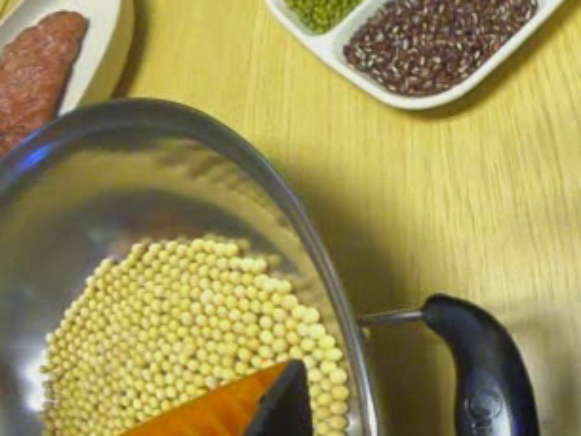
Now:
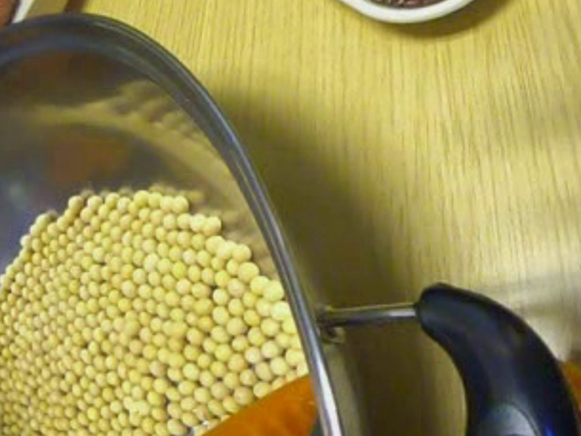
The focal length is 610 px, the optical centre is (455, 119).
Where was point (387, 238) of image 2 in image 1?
[402, 277]
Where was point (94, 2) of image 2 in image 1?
[147, 76]
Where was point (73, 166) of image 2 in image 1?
[138, 219]
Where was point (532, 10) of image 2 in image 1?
[516, 96]
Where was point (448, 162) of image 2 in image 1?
[449, 218]
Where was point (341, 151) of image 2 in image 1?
[365, 209]
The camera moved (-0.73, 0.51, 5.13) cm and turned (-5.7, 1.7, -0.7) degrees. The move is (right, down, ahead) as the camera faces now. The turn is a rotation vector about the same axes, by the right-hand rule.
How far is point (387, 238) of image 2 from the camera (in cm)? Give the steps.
Same point in image 1: (402, 277)
Lens distortion: too large to triangulate
Depth ~ 17.6 cm
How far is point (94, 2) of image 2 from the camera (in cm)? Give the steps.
Same point in image 1: (147, 76)
Lens distortion: too large to triangulate
Depth ~ 28.5 cm
